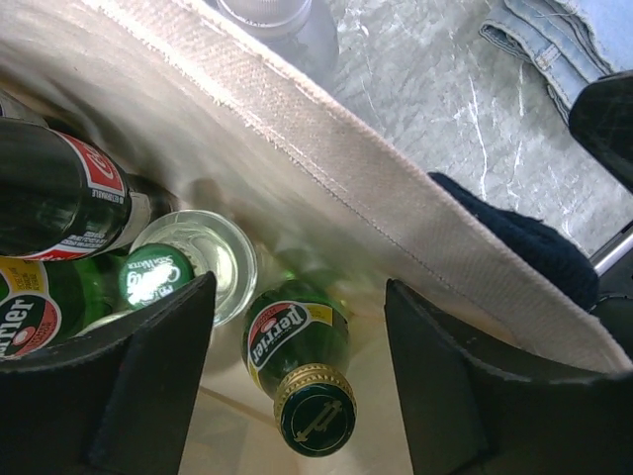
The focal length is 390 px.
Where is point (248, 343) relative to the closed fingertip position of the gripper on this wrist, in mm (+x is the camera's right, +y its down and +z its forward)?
(-29, 37, 53)

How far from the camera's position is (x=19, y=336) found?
0.178 metres

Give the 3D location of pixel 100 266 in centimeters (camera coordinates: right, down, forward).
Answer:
(-13.5, 1.7, 24.2)

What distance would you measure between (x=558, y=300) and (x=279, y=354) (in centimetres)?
11.6

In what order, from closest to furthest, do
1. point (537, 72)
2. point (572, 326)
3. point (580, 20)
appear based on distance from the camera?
point (572, 326)
point (580, 20)
point (537, 72)

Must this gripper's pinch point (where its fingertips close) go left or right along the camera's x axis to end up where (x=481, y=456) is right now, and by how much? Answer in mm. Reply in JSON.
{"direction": "right", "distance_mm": 36}

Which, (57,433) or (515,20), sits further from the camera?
(515,20)

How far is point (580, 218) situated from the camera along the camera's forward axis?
344mm

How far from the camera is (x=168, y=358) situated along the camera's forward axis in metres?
0.105

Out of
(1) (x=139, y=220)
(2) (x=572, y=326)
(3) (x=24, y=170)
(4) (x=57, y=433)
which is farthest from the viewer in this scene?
(1) (x=139, y=220)

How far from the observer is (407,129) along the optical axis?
0.326m

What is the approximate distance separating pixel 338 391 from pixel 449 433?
5.1 centimetres

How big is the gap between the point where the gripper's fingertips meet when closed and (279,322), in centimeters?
4.9

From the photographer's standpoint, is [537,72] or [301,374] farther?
[537,72]

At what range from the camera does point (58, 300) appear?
0.196m

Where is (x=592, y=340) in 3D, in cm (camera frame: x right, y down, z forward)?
(6.3, 2.3, 8.7)

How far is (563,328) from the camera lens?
0.291 feet

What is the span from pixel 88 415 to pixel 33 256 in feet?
0.398

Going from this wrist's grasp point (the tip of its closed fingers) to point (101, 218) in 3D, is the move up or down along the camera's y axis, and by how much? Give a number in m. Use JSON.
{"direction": "up", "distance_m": 0.028}

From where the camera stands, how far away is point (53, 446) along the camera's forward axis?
6.3 cm

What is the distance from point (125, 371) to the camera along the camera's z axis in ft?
0.267

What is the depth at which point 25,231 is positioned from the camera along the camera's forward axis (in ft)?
0.465

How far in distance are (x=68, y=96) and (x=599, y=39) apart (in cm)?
37.6

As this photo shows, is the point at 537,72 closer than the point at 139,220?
No

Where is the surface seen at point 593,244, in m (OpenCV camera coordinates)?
(0.251, 0.004, 0.345)

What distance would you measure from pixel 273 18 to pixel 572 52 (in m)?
0.298

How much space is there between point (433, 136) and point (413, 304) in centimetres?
25.1
